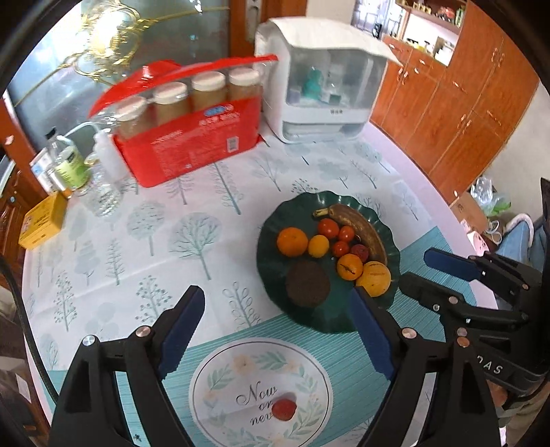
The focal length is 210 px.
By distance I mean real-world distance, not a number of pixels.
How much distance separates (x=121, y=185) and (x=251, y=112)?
0.331m

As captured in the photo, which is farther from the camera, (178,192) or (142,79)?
(178,192)

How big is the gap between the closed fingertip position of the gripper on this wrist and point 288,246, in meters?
0.179

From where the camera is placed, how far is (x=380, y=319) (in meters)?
0.080

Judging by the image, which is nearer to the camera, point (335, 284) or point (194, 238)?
point (335, 284)

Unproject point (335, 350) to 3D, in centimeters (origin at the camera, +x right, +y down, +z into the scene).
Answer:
(9.1, 17.3, 26.7)

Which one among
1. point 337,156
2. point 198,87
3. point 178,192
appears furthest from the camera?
point 337,156

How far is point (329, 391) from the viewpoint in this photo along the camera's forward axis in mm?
236

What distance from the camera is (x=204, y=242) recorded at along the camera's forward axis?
33.6 cm

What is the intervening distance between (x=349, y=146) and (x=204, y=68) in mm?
398

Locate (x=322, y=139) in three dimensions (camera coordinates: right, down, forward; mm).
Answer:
(124, -238, 489)

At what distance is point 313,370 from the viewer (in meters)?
0.252

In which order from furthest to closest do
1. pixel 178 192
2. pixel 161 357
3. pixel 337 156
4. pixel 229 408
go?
pixel 337 156
pixel 178 192
pixel 229 408
pixel 161 357

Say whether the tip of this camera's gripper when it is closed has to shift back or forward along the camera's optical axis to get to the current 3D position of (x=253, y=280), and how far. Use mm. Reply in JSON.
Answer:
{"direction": "forward", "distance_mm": 183}

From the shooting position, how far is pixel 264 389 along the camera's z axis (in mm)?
235

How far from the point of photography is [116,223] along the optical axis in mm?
339

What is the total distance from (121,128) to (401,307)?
0.550 meters

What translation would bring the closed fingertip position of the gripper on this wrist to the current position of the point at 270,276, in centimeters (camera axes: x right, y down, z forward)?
(-0.5, 2.7, 16.5)

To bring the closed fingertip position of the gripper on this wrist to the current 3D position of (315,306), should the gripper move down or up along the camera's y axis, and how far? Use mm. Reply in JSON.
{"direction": "down", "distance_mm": 61}

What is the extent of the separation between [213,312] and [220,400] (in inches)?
5.31

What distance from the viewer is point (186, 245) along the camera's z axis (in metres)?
0.332

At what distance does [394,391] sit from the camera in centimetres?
4.4

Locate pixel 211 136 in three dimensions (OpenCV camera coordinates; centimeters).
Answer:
(-11.7, -18.2, 35.6)

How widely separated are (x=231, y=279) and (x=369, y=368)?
26.0cm

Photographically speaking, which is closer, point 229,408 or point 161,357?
point 161,357

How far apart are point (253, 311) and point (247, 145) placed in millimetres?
339

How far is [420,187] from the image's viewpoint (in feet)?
1.482
